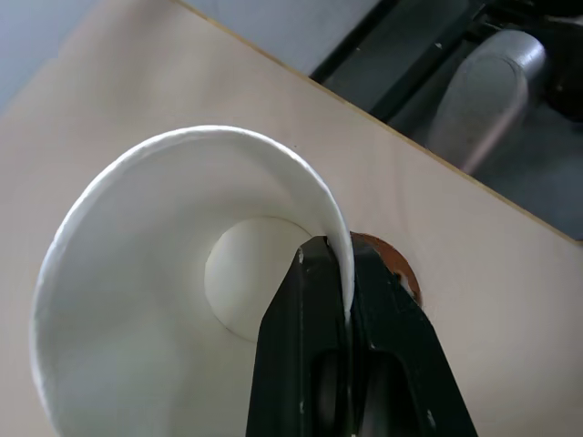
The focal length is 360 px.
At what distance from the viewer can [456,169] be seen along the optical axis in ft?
0.88

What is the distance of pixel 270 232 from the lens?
13.1 centimetres

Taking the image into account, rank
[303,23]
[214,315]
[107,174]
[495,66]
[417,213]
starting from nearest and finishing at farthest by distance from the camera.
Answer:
[107,174] → [214,315] → [417,213] → [495,66] → [303,23]

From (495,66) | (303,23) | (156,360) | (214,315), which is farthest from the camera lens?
(303,23)

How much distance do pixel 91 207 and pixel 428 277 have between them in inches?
9.26

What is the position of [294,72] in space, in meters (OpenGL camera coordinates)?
(0.003, 0.144, -0.348)

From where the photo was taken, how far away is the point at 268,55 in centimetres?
35.8

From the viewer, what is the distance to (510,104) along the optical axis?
41.3cm

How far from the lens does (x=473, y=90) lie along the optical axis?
1.405ft

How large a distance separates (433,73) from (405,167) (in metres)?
0.75

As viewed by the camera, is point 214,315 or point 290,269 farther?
point 214,315

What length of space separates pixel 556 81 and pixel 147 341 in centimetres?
48.0

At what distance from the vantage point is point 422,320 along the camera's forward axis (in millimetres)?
62

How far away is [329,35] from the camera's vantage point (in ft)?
3.15

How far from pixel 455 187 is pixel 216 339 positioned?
213mm

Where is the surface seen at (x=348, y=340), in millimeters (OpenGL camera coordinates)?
(10, -21, -62)

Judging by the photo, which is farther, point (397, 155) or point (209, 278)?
point (397, 155)

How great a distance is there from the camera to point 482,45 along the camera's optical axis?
0.43 meters

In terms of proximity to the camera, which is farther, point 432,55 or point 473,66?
point 432,55

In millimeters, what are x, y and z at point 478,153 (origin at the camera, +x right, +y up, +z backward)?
(238, 85, -455)

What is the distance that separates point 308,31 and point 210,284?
0.93 m

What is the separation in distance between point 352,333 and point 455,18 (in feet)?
3.58

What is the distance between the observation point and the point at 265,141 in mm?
67
